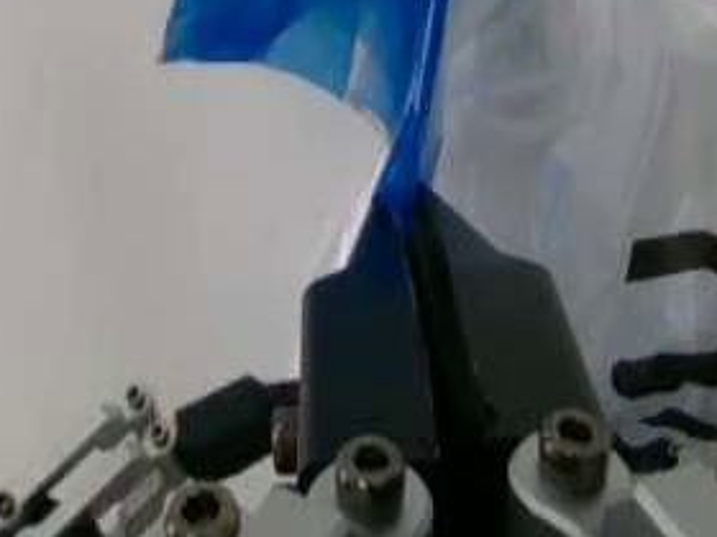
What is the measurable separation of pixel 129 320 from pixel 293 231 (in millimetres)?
150

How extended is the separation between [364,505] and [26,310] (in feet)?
1.89

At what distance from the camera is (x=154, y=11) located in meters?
0.49

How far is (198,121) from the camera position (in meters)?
0.49

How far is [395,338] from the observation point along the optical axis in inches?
4.38

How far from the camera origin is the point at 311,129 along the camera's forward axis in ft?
1.46

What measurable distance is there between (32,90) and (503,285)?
0.52m

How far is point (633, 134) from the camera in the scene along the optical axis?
0.31 meters

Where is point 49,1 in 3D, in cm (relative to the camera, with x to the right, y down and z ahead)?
(-20.5, -13.4, 54.3)

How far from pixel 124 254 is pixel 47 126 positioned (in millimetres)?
92

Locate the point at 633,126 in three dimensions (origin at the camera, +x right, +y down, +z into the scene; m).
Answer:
(0.101, -0.039, 0.309)

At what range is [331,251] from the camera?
0.44 meters

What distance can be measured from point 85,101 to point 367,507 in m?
0.50

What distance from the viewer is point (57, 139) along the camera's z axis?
55.8 cm

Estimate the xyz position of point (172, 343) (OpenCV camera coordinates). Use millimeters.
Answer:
(-118, 36, 527)

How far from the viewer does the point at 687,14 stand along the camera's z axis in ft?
0.97

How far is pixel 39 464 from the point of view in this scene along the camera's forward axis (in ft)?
2.05
